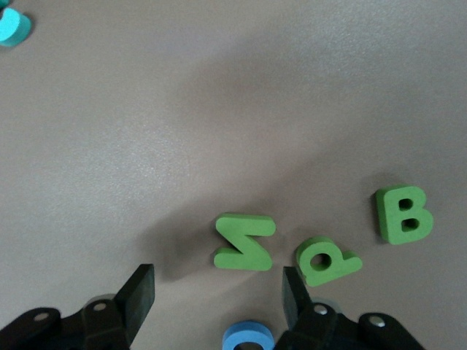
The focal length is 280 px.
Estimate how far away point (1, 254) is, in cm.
16.3
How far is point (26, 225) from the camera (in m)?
0.159
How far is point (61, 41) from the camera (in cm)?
14.2
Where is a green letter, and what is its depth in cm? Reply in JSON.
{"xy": [236, 227], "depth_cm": 15.0}
